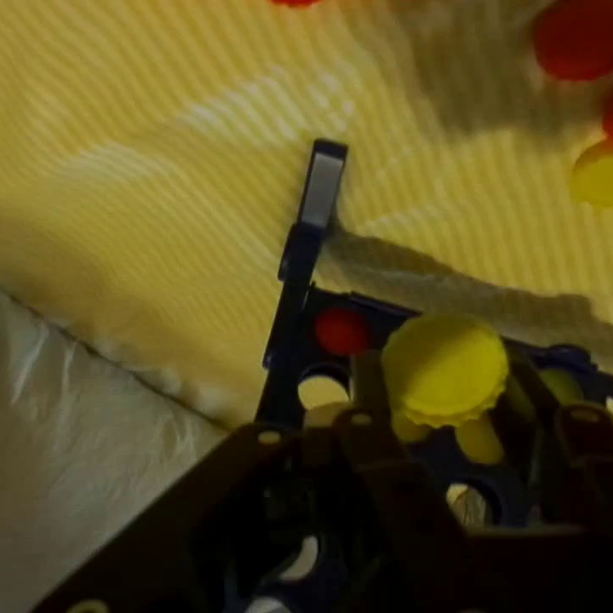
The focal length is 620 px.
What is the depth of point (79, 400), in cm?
44.9
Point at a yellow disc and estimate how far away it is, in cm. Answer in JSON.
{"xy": [444, 365], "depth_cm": 14.7}
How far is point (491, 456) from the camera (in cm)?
26.2
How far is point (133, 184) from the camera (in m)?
0.304
